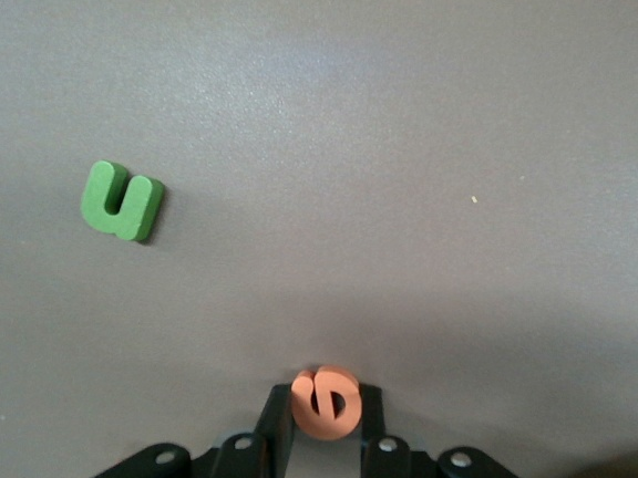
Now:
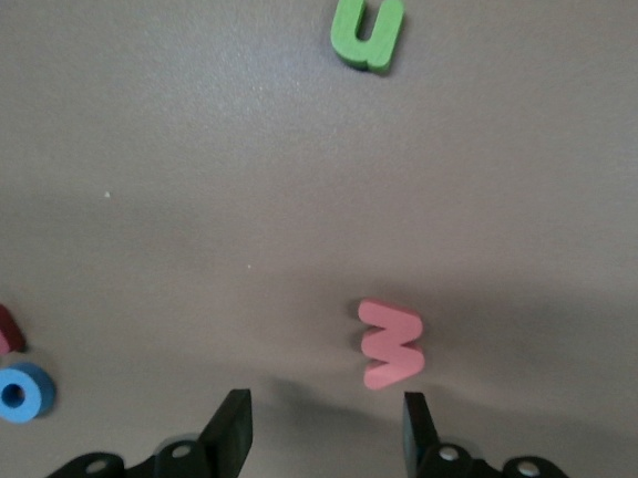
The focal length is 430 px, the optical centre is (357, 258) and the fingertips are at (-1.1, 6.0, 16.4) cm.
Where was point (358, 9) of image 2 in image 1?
[108, 183]
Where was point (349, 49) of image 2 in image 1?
[98, 221]
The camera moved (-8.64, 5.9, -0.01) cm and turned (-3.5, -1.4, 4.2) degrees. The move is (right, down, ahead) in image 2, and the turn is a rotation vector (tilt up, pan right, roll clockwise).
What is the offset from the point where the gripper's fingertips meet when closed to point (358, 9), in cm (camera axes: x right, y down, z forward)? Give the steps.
Same point in image 1: (108, 183)
Lens distortion: small
Without the rotation = (108, 183) rotated by (3.5, 1.4, -4.2) degrees = (113, 175)
Disparity in x = 113 - 358 = -245 px
Pixels from centre = 113 - 357 = -244 px
Depth = (focal length · move right - pixels from centre · move ahead) / disparity = (430 · (-8.64) - (-244) · (-0.01)) / (-245) = (-3715.2 - 2.44) / (-245) = -3717.64 / (-245) = 15.2 cm
Right of the camera = (x - centre x) · depth / focal length = (358 - 357) · 15.2 / 430 = 0.0 cm
Down from the camera = (y - centre y) · depth / focal length = (9 - 258) · 15.2 / 430 = -8.8 cm
From the fingertips = (right, down, depth) - fingertips = (0.0, -8.8, 15.2) - (-1.1, 6.0, 16.4) = (1.1, -14.8, -1.2) cm
Is that point where the fingertips would close? no
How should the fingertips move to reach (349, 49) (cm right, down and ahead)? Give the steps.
Same point in image 1: (98, 221)
Lens distortion: small
Without the rotation = (98, 221) rotated by (3.5, 1.4, -4.2) degrees = (108, 214)
Disparity in x = 108 - 349 = -241 px
Pixels from centre = 108 - 357 = -249 px
Depth = (focal length · move right - pixels from centre · move ahead) / disparity = (430 · (-8.64) - (-249) · (-0.01)) / (-241) = (-3715.2 - 2.49) / (-241) = -3717.69 / (-241) = 15.4 cm
Right of the camera = (x - centre x) · depth / focal length = (349 - 357) · 15.4 / 430 = -0.3 cm
Down from the camera = (y - centre y) · depth / focal length = (49 - 258) · 15.4 / 430 = -7.5 cm
From the fingertips = (right, down, depth) - fingertips = (-0.3, -7.5, 15.4) - (-1.1, 6.0, 16.4) = (0.8, -13.5, -1.0) cm
Is that point where the fingertips would close? no
